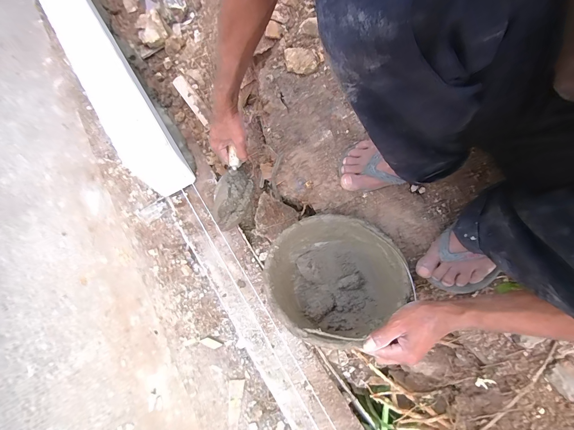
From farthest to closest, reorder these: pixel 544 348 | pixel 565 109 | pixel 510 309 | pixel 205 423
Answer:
pixel 205 423
pixel 544 348
pixel 510 309
pixel 565 109

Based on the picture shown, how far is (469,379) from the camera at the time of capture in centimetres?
46.6

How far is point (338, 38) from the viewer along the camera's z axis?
174 millimetres

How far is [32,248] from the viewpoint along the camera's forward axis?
146.3 cm

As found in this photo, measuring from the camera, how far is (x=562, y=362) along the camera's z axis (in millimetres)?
398

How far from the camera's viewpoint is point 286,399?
59.9cm

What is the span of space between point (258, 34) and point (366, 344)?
0.51 metres

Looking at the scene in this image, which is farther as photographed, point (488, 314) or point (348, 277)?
point (348, 277)

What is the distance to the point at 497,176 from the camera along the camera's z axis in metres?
0.52

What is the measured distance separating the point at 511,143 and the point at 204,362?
1.41m

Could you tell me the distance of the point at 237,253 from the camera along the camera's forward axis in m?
0.70

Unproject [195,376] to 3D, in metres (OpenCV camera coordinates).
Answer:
(-0.433, 0.763, 1.275)

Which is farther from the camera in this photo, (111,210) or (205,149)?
(111,210)

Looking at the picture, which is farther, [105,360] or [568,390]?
[105,360]

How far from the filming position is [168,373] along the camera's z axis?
1272 mm

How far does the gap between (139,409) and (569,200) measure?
5.311 ft

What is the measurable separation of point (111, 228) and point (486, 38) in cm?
176.8

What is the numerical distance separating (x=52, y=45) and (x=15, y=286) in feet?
5.28

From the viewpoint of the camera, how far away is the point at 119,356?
1.30 metres

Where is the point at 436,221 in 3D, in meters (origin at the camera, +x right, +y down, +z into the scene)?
(0.293, 0.013, 0.529)

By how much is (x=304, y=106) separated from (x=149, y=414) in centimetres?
146.2

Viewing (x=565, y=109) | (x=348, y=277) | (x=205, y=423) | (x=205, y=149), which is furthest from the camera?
(x=205, y=423)

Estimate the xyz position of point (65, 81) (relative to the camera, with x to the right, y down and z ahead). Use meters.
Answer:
(-1.420, -0.854, 1.732)
